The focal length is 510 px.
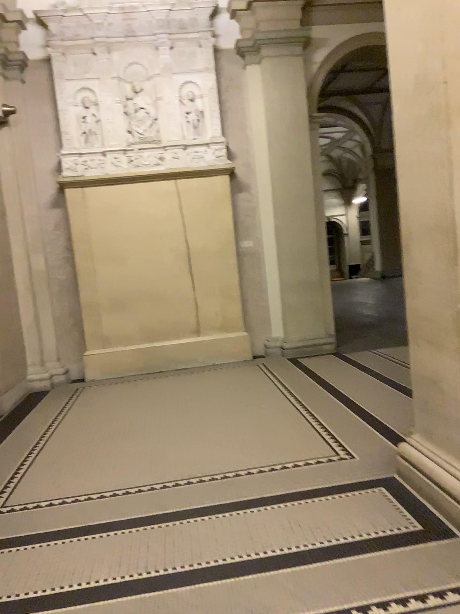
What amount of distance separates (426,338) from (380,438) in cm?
131

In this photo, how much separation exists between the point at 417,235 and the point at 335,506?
1.53m

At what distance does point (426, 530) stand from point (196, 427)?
87.4 inches

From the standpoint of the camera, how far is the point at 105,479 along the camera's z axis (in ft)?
11.4

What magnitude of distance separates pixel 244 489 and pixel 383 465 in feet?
2.98

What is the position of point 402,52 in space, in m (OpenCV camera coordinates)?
(0.88, -1.26, 2.59)

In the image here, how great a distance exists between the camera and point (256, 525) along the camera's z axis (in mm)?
2682

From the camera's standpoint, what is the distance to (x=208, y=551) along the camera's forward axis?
2486mm

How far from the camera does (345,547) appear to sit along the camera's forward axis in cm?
242

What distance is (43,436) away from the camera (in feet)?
14.5

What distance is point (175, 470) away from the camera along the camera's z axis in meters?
3.51

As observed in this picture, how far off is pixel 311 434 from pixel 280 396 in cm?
107

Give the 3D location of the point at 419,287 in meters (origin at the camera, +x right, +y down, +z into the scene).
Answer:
(1.00, -0.07, 2.67)

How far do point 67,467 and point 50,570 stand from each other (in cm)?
130

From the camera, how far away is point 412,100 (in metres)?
2.56

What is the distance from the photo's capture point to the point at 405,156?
266cm

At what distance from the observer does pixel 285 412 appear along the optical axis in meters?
4.47

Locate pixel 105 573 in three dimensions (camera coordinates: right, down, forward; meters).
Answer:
(-0.58, 1.28, 2.40)
